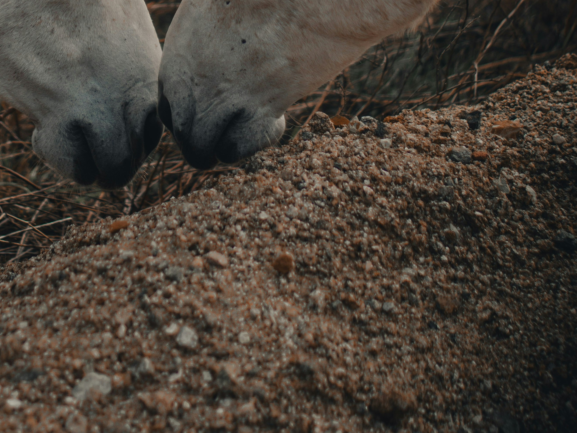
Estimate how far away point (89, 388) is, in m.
3.99
